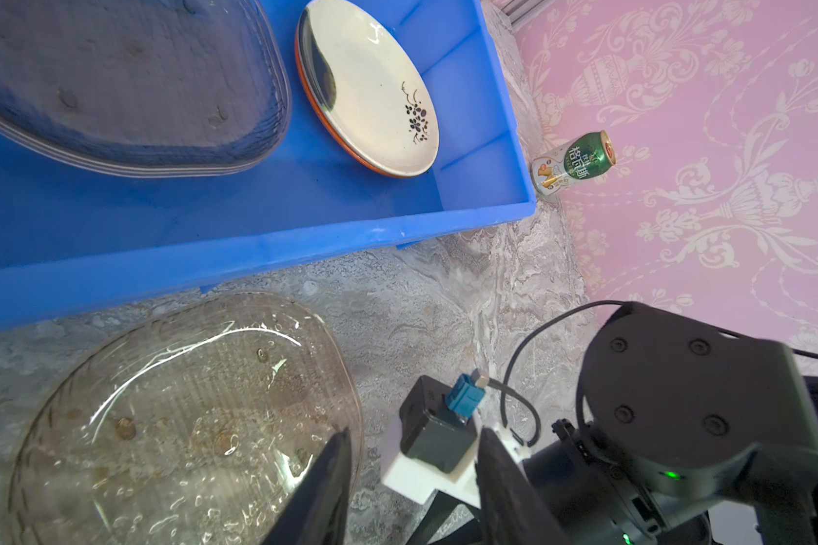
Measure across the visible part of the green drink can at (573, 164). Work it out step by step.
Physical size ≈ 5.7 cm
Edge pixels: (565, 144), (579, 180)
Size in pixels = √((579 - 565)² + (180 - 144)²) = 39 px
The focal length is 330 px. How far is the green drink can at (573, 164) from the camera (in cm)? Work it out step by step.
Distance from the camera = focal length × physical size / size in pixels = 330 × 5.7 / 39 = 48.2 cm
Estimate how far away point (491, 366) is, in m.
0.37
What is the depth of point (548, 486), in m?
0.18
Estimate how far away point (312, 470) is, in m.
0.08
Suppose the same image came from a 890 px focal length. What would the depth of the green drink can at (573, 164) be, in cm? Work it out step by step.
Distance from the camera = focal length × physical size / size in pixels = 890 × 5.7 / 39 = 130.1 cm
